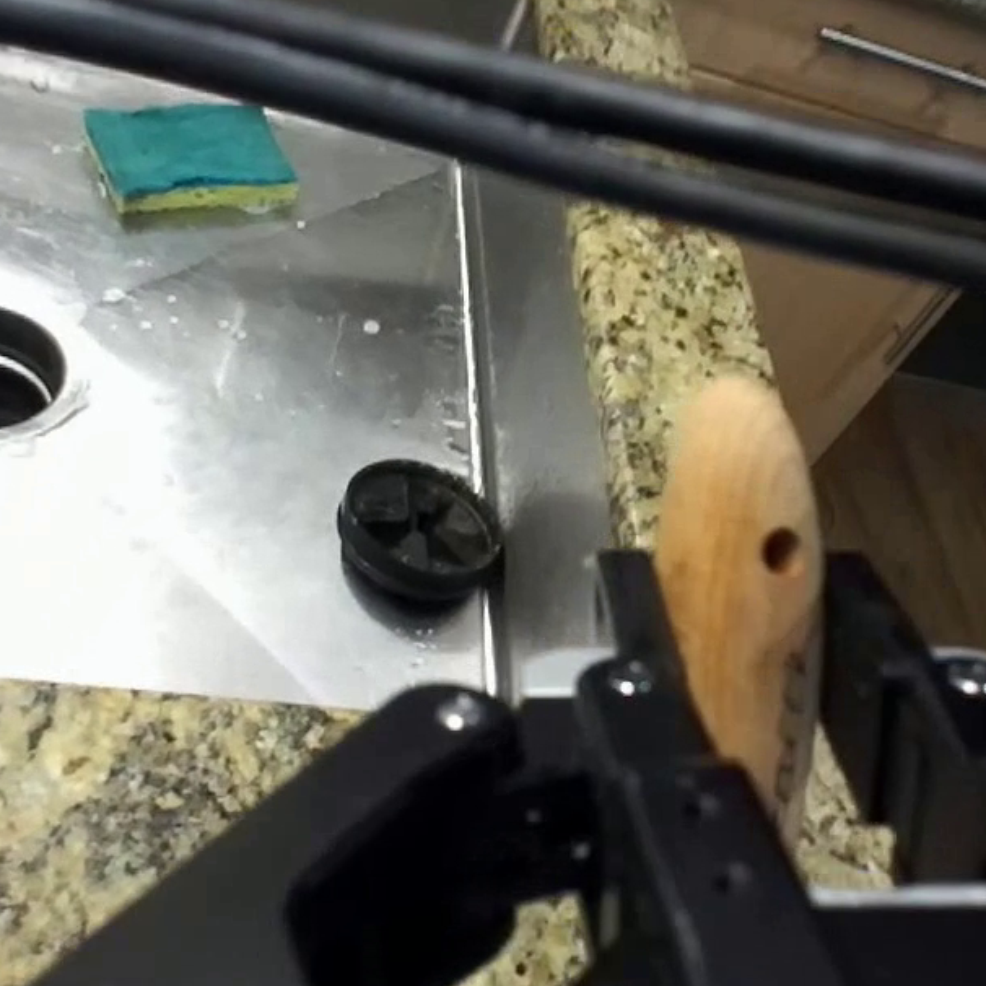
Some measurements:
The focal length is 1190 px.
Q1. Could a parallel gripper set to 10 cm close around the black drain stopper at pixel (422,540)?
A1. Yes

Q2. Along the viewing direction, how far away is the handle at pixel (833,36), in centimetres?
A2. 101.9

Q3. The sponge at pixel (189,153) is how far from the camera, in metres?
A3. 0.714

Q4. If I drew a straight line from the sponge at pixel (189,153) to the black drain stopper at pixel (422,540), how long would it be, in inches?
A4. 11.7

